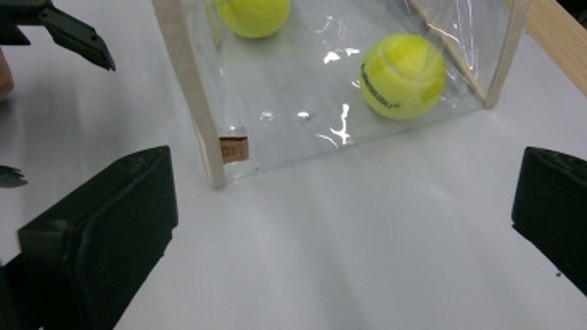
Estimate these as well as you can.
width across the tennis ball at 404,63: 62 millimeters
